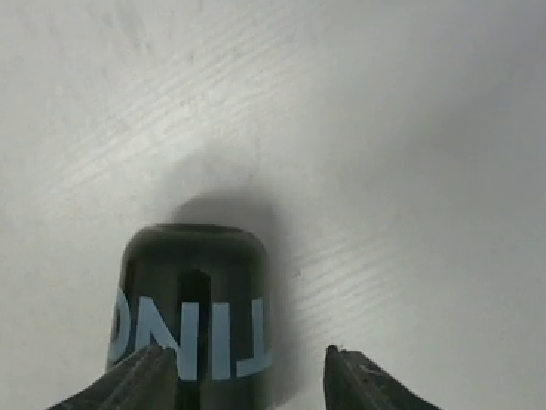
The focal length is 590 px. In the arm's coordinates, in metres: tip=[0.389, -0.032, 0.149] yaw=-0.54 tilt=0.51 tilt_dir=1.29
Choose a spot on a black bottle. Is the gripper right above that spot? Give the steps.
Black bottle: pixel (192, 297)
Going straight down, the gripper lands at: (287, 182)
Gap right in the image ~ -0.031 m
Gap up in the image ~ -0.030 m
Image right, in the arm's axes = (cos(yaw), sin(yaw)) = (cos(-0.54), sin(-0.54)) = (0.858, -0.514)
Image up, in the arm's axes = (-sin(yaw), cos(yaw)) = (0.514, 0.858)
Move = gap right * image right + gap up * image up = -0.031 * (0.858, -0.514) + (-0.030) * (0.514, 0.858) = (-0.042, -0.010) m
Target = tip + move = (0.389, -0.032) + (-0.042, -0.010) = (0.347, -0.042) m
Length of the move = sqrt((-0.042)**2 + (-0.010)**2) = 0.043 m
Lined up (within 0.02 m)? 0.043 >= 0.02, so no
